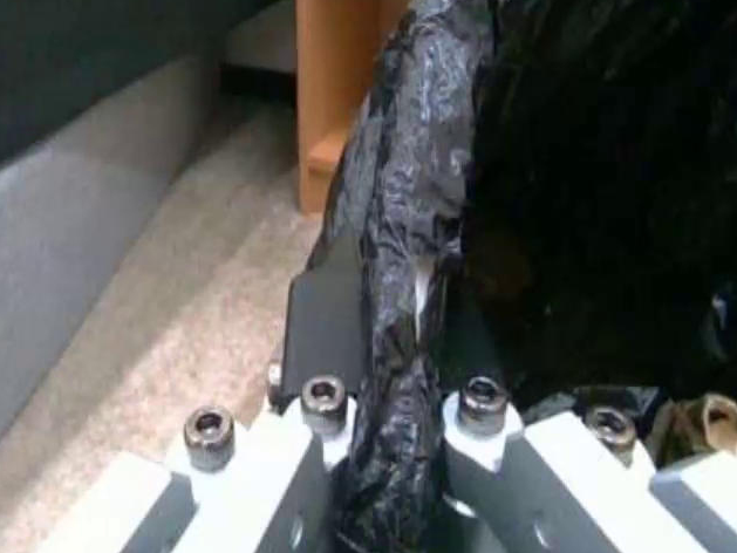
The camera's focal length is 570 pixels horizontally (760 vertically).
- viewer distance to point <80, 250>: 57.5 cm
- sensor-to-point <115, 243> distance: 65.6 cm
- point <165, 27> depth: 58.6 cm
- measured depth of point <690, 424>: 20.4 cm
